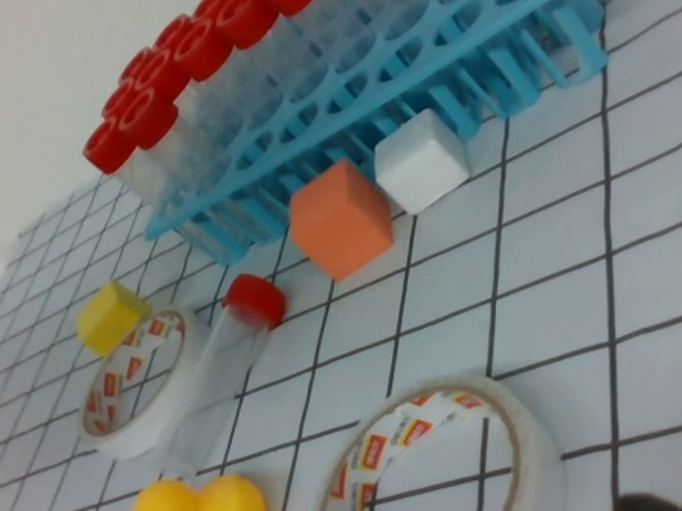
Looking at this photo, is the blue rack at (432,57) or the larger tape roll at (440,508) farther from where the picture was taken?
blue rack
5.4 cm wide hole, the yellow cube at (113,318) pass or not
Yes.
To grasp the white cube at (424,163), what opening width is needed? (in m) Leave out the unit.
0.043
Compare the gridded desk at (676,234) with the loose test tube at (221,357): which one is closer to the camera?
gridded desk
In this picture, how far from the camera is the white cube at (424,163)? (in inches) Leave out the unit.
16.0
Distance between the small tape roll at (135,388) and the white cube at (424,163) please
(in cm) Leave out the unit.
21.8
